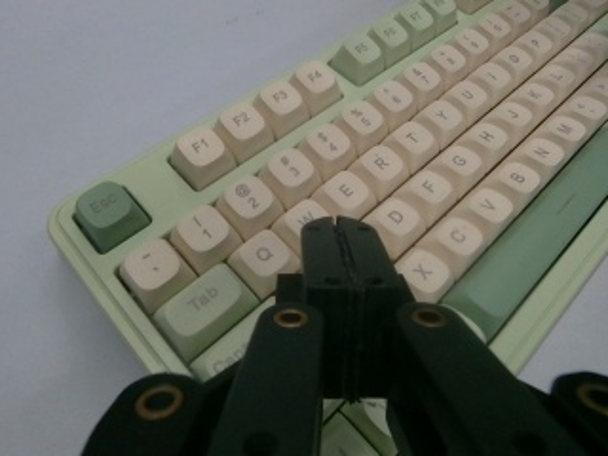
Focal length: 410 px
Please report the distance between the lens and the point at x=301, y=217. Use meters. Around 0.137 m
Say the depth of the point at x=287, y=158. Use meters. Around 0.146 m
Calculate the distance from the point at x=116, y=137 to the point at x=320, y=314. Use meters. Around 0.169 m
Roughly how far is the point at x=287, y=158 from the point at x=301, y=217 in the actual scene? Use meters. Around 0.023 m
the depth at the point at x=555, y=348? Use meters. Around 0.149 m
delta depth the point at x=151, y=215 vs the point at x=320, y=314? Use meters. Around 0.070 m
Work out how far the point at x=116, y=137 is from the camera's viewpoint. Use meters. Around 0.196 m
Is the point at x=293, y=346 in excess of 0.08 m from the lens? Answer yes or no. No
